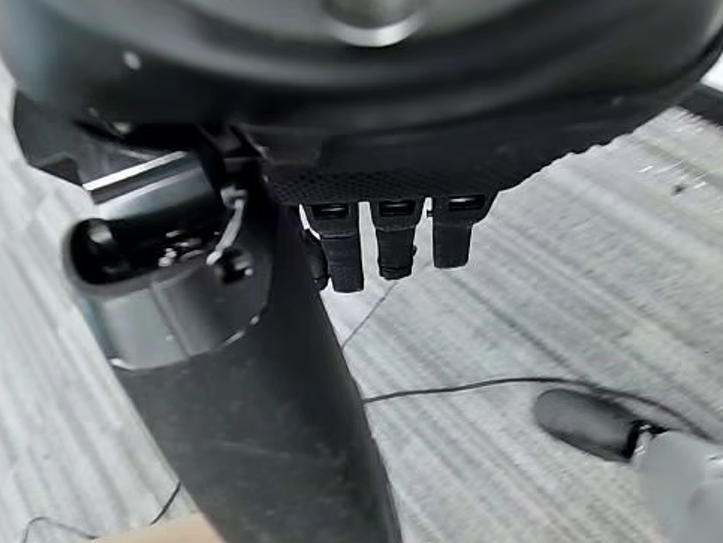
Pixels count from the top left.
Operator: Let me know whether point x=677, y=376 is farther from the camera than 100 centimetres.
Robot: no
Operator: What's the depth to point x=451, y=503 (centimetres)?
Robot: 60.2 centimetres
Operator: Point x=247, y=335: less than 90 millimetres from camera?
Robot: yes
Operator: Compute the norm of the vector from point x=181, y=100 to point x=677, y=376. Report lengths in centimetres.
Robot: 65.0 centimetres
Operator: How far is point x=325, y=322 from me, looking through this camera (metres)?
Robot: 0.079 metres
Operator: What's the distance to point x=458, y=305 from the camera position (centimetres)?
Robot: 67.9 centimetres
